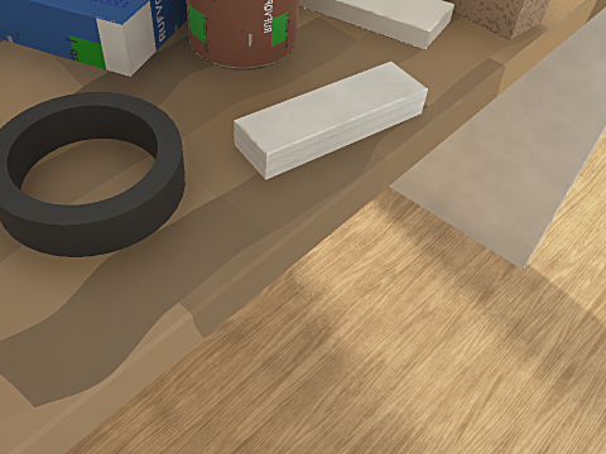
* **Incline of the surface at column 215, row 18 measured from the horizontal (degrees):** 90
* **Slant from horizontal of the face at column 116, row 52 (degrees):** 90
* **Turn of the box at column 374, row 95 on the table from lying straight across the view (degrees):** 35
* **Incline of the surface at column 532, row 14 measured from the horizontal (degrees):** 90
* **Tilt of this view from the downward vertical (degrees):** 41
